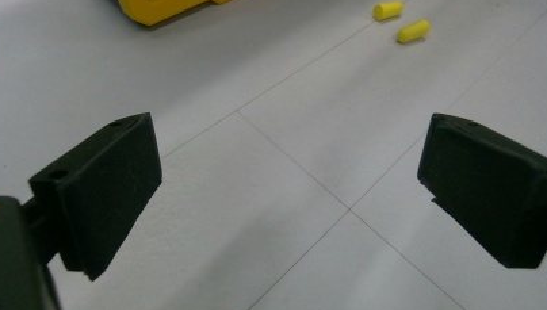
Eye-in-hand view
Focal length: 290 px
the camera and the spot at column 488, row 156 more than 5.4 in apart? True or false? False
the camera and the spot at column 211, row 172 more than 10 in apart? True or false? False
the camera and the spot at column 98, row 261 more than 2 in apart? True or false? True
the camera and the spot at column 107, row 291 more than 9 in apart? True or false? False
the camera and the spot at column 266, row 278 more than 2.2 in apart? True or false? True
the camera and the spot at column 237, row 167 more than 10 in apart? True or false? False
